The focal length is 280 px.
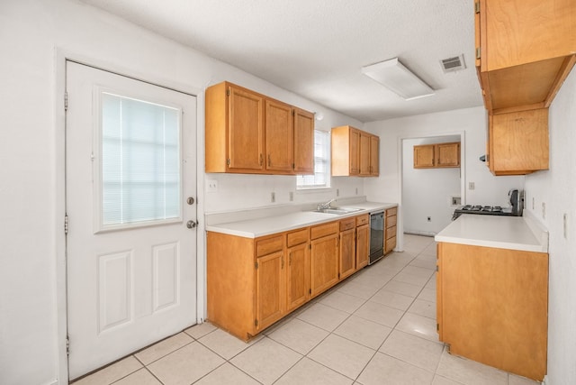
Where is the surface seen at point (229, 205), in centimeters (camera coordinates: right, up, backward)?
(-59, -13, -281)

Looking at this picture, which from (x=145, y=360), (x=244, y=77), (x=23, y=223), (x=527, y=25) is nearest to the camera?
(x=527, y=25)

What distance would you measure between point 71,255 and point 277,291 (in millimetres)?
1542

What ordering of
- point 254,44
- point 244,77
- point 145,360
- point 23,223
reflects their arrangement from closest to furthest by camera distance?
point 23,223 < point 145,360 < point 254,44 < point 244,77

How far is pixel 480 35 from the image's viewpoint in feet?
4.05

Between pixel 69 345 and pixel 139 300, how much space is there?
0.46 m

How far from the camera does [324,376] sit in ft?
6.15

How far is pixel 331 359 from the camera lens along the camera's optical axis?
2053 mm

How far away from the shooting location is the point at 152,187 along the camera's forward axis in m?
2.23

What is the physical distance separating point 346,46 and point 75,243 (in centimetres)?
259

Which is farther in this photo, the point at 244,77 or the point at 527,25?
the point at 244,77

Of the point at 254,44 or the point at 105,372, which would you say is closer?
the point at 105,372

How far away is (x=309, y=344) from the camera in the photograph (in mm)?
2232

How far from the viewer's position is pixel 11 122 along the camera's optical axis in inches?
62.2

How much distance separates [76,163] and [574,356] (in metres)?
2.77

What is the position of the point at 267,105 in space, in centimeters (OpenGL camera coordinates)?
(-20, 85, -275)

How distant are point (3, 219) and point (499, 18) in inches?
106

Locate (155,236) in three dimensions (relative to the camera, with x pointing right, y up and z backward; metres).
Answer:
(-1.07, -0.36, -2.25)

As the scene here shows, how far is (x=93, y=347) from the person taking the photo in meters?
1.91

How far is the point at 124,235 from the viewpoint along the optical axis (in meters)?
2.06

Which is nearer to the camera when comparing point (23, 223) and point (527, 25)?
point (527, 25)

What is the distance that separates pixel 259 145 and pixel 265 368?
6.02ft

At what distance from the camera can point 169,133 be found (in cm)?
233
